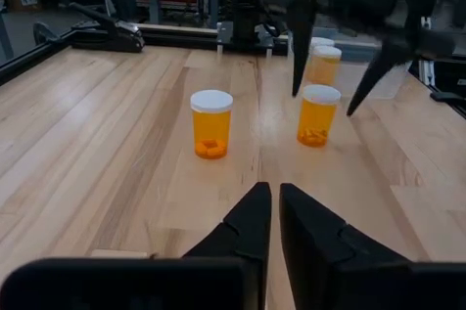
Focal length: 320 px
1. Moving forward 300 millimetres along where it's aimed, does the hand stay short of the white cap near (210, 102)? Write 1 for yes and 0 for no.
0
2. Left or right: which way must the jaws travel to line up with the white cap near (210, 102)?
Left.
